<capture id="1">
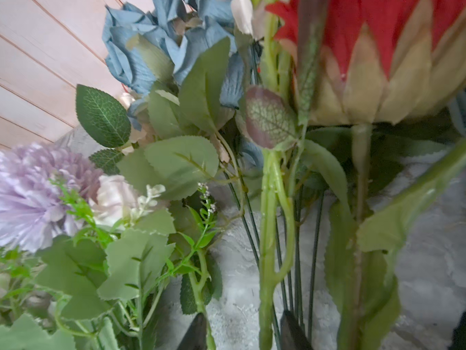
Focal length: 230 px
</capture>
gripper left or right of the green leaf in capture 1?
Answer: Right
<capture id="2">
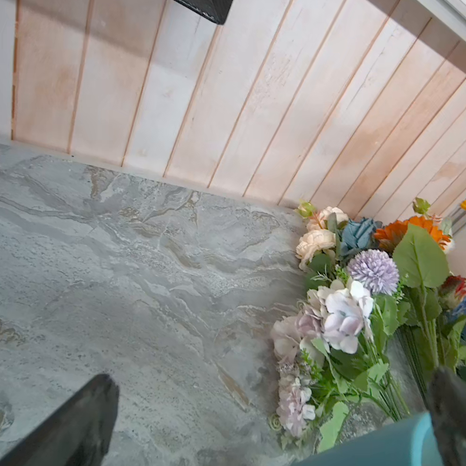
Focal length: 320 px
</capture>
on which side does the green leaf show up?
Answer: Right
